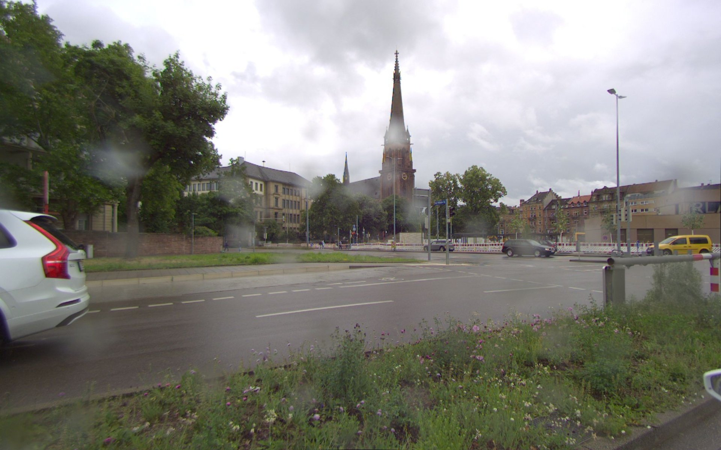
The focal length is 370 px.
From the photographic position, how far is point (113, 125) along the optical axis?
59.8 ft

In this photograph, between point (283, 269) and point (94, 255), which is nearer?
point (94, 255)

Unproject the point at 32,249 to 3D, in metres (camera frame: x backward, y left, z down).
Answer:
(-4.10, 3.67, 0.24)

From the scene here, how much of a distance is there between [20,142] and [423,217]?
39.6 meters

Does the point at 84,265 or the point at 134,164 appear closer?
the point at 84,265

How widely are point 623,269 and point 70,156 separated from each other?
33622mm

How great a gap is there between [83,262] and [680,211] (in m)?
61.0

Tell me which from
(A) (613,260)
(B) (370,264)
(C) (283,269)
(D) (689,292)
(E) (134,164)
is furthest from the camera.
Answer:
(E) (134,164)

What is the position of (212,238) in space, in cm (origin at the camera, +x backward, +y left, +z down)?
(-4991, 2038, 142)

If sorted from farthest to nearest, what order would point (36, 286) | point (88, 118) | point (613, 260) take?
point (88, 118) → point (613, 260) → point (36, 286)

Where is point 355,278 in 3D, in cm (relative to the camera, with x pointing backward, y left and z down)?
(-1210, 27, 159)

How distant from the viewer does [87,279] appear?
4253 mm

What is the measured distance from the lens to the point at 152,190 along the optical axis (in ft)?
115

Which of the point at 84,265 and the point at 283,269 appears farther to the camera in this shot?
the point at 283,269

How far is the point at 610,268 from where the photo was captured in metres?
5.90

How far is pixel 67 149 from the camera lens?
26.6m

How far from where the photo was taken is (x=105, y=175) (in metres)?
28.2

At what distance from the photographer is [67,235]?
161 inches

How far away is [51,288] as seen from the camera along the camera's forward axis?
4223 mm

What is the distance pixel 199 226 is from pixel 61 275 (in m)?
46.7

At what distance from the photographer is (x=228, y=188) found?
6243 centimetres

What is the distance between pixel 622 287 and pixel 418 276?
708cm

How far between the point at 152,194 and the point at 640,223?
58.2 metres
